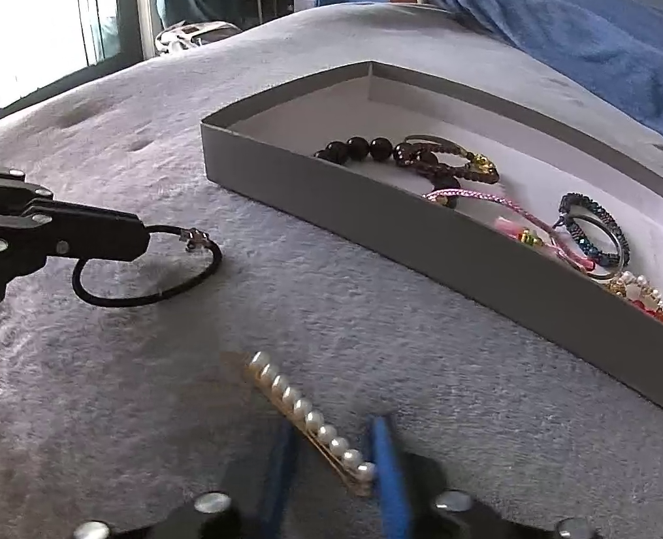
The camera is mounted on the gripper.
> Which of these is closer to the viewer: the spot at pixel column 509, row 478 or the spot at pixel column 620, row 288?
The spot at pixel column 509, row 478.
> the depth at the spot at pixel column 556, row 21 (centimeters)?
70.4 centimeters.
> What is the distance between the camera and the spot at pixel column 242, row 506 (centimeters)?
6.9 centimeters.
